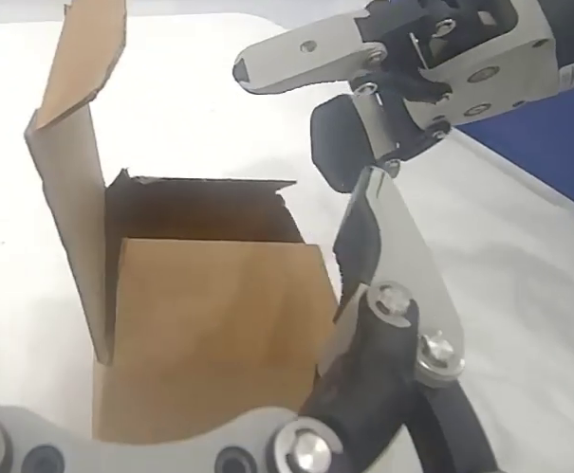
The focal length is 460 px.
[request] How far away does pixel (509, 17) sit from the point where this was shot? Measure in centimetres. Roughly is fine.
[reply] 19 cm
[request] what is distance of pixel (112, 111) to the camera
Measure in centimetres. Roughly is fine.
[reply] 37 cm
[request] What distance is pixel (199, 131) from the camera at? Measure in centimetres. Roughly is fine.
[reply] 39 cm
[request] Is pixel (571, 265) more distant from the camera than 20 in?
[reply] no
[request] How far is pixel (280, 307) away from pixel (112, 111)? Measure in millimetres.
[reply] 297 mm
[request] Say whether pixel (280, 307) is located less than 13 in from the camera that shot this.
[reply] yes
